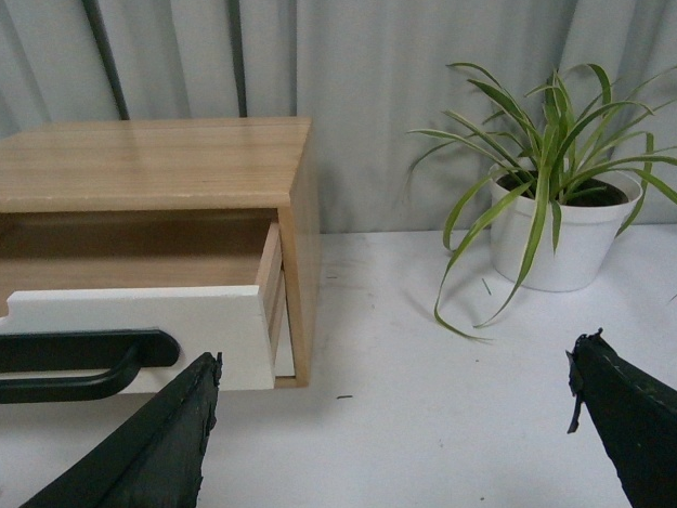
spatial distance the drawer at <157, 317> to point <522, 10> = 56.7 centimeters
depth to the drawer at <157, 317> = 24.8 centimeters
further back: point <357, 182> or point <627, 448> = Point <357, 182>
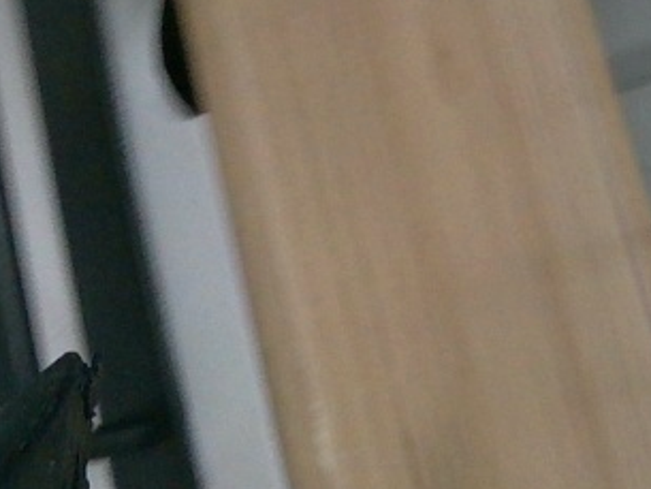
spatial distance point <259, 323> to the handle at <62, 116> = 7.1 centimeters
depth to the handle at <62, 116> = 20.2 centimeters
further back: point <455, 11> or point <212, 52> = Point <455, 11>
